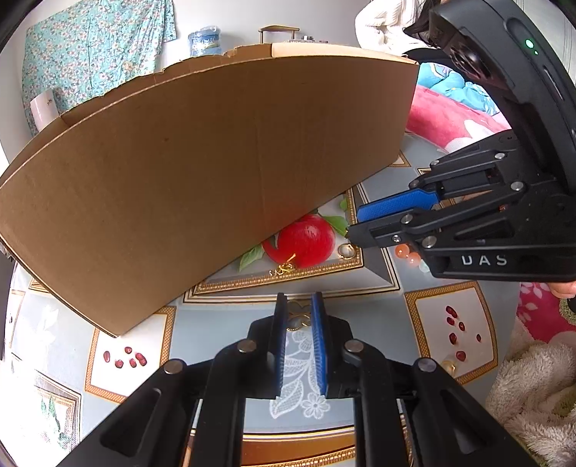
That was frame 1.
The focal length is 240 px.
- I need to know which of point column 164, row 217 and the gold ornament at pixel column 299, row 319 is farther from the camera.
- The gold ornament at pixel column 299, row 319.
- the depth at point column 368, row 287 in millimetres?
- 132 millimeters.
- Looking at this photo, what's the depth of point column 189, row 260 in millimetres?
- 118 millimeters.
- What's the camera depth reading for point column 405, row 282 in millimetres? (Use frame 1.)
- 132 millimeters.
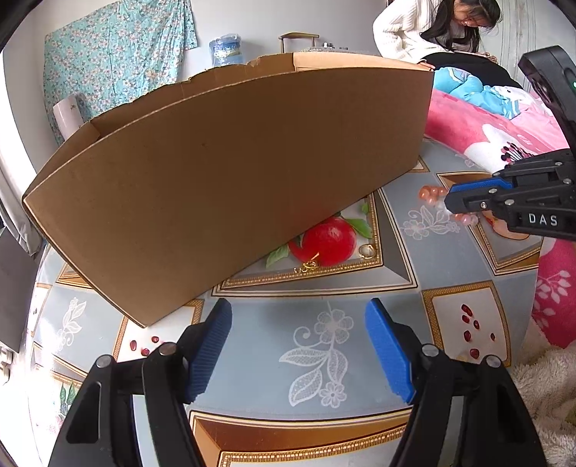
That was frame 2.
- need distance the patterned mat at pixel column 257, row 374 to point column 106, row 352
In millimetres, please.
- 113 millimeters.
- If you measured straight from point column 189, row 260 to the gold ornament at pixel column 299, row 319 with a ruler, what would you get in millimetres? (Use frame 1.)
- 67 millimeters.
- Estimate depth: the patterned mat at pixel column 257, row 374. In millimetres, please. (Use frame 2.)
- 106 millimeters.
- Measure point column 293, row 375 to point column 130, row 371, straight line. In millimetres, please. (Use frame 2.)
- 78 millimeters.
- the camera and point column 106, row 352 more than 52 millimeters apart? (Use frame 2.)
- Yes.
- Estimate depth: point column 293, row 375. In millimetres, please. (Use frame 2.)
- 105 millimeters.
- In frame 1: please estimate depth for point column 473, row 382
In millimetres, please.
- 82 millimeters.
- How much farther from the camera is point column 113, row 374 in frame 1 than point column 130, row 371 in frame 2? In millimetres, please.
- 32 millimeters.
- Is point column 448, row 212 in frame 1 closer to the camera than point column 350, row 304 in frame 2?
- Yes.
